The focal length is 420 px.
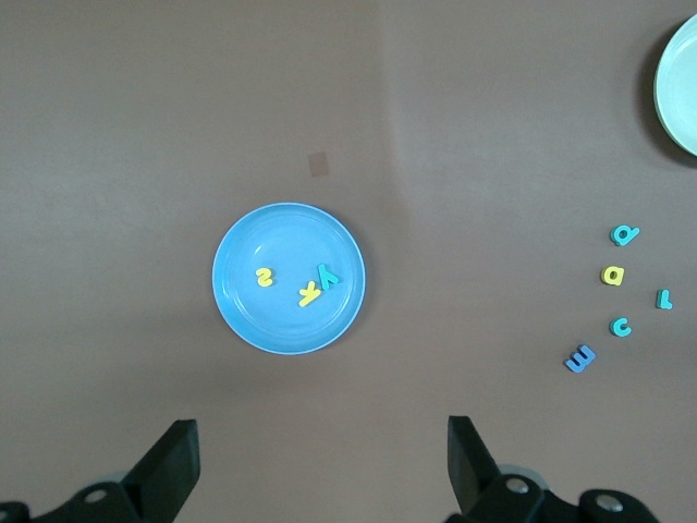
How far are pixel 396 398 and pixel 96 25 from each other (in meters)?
0.63

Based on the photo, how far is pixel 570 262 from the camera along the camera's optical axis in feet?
1.85

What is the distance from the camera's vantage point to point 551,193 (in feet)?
1.83

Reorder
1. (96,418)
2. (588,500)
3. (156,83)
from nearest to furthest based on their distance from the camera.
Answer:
(588,500), (156,83), (96,418)

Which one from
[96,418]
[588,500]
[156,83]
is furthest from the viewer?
[96,418]

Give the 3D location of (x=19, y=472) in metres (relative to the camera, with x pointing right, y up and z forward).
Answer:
(-0.471, -0.291, 0.594)

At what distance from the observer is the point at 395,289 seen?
569 millimetres

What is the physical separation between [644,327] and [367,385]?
38.7 centimetres

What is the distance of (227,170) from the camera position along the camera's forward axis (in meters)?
0.56

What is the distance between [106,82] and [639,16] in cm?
69.2

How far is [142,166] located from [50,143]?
0.407 ft

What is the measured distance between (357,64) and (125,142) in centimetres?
32.1

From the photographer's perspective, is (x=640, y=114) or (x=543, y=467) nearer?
(x=640, y=114)

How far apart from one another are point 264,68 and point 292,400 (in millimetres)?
445

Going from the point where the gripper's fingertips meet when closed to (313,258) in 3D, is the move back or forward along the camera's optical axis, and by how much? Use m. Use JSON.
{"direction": "forward", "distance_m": 0.397}

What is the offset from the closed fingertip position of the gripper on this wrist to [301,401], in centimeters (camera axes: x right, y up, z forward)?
(-6.0, -12.5, 41.9)

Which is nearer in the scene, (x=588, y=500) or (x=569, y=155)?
(x=588, y=500)

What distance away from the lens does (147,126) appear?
21.67 inches

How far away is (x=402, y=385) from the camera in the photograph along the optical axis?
581mm

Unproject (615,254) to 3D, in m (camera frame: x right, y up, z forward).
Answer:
(0.355, 0.016, 0.564)

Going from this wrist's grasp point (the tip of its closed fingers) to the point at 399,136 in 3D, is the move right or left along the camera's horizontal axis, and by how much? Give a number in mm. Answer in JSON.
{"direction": "right", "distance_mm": 72}

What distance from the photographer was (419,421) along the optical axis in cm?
58.5

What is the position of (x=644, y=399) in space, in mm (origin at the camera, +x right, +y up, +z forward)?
(406, -185, 581)

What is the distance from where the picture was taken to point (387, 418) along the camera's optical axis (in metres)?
0.58

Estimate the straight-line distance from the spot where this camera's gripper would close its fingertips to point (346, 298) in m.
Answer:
0.40

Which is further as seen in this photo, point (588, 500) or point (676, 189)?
point (676, 189)

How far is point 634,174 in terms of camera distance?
1.818 feet
